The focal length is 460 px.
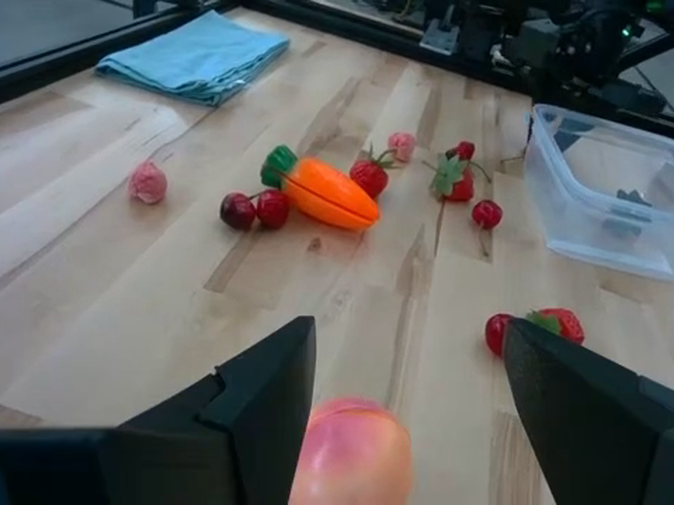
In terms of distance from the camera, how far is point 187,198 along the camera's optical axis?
354 mm

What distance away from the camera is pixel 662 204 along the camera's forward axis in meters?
0.473

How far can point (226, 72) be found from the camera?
507mm

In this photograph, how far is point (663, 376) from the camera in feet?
0.976

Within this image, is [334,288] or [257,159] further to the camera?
[257,159]

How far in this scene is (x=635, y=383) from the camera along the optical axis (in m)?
0.068

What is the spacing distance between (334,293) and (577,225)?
0.217 meters

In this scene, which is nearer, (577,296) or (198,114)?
(577,296)

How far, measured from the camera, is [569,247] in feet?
1.243

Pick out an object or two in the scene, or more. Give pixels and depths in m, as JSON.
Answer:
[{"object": "pink-orange ball", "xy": [348, 449], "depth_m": 0.186}]

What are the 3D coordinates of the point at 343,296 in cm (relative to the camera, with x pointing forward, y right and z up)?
(30.5, 0.5, -3.0)

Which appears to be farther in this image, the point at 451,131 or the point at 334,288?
the point at 451,131

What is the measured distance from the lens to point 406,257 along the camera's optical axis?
0.346 m

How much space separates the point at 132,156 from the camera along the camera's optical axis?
0.381 m

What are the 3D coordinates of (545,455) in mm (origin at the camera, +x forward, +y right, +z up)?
(84, 40, -39)

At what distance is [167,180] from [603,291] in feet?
1.186

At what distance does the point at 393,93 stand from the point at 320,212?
1.029ft

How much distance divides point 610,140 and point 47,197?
0.550m
